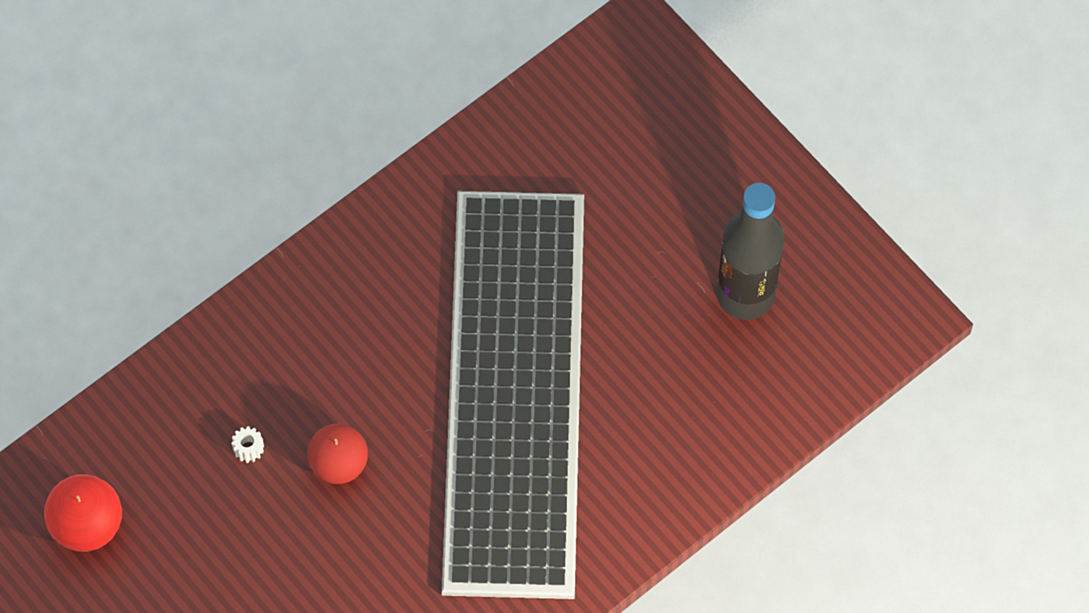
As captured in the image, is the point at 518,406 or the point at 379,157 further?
the point at 379,157

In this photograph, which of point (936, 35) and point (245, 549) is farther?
point (936, 35)

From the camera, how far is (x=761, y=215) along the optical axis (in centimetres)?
347.6

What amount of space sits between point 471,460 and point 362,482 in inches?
4.38

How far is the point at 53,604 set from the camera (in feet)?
11.643

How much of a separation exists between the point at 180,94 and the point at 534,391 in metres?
0.989

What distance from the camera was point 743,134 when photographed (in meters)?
3.755

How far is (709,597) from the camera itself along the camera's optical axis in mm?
4189

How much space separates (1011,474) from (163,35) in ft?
3.847

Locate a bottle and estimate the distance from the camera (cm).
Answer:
(751, 256), 353.8 cm

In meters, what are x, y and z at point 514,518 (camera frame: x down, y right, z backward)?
(0.209, -0.030, -3.569)

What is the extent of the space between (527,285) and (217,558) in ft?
1.378

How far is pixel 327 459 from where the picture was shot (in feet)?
11.667

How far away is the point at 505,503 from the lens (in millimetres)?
3575

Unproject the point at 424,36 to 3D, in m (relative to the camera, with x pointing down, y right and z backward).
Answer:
(-0.335, -0.149, -4.476)

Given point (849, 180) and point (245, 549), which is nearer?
point (245, 549)

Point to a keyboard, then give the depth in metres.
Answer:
(514,396), 3.623 metres

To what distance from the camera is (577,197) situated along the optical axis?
3711 millimetres

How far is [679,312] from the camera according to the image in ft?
12.059
